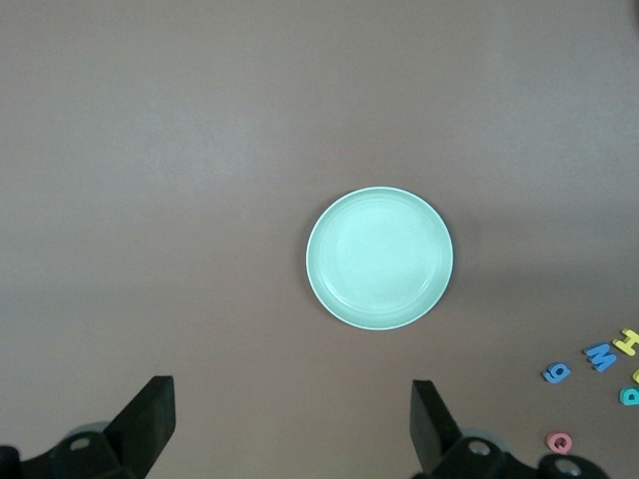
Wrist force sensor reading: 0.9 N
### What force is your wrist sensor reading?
0.9 N

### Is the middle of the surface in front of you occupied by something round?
Yes, something round is sitting near the middle of the surface.

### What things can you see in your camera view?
A plate, several colourful letters and black gripper fingers

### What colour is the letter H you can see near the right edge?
Yellow

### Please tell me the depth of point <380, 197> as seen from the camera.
Close to 549 millimetres.

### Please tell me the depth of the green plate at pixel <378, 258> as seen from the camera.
The green plate at pixel <378, 258> sits about 569 millimetres away.

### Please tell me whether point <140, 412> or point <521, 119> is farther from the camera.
Point <521, 119> is the more distant one.

